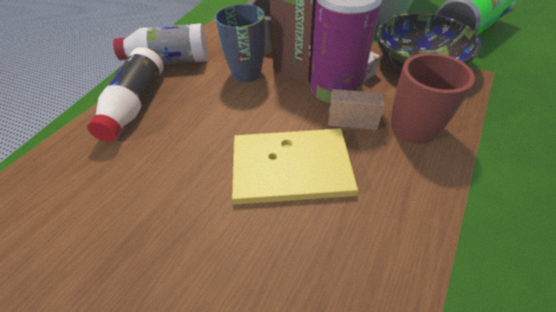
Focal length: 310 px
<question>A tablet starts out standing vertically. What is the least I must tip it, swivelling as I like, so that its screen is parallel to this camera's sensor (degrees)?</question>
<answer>approximately 50 deg</answer>
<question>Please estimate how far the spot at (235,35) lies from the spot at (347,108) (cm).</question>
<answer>approximately 15.6 centimeters</answer>
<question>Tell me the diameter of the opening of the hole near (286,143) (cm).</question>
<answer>approximately 1.3 centimeters</answer>
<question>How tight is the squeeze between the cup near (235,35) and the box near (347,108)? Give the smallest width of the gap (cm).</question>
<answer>approximately 10.9 centimeters</answer>
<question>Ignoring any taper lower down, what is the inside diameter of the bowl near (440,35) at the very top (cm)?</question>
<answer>approximately 12.3 centimeters</answer>
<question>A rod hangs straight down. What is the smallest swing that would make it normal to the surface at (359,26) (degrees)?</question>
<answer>approximately 90 deg</answer>
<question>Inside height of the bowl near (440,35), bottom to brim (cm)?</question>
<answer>approximately 3.6 centimeters</answer>
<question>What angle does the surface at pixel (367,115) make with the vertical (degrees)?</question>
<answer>approximately 0 deg</answer>
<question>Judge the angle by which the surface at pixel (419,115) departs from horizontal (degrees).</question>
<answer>approximately 86 deg</answer>
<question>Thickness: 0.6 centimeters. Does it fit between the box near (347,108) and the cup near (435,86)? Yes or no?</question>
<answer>yes</answer>
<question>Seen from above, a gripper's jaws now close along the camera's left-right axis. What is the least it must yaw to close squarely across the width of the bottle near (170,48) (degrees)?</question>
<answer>approximately 86 deg</answer>
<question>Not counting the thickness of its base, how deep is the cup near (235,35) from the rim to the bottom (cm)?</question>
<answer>approximately 7.5 centimeters</answer>
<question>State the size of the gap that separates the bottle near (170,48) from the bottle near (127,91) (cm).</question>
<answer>approximately 0.4 centimeters</answer>
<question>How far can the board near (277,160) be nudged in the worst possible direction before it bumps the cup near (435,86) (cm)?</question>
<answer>approximately 5.9 centimeters</answer>
